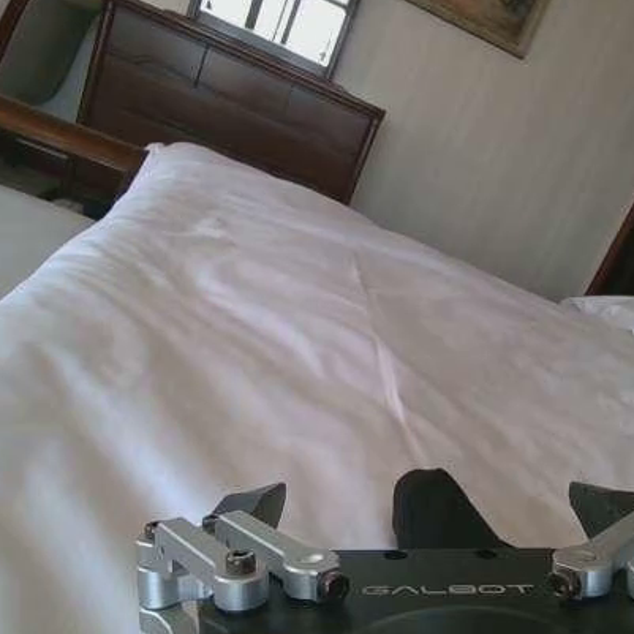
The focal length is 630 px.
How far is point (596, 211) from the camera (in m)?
3.50
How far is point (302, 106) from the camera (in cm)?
259.0
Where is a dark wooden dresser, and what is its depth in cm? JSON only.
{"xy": [168, 79], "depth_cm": 246.5}
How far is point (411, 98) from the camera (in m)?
3.10
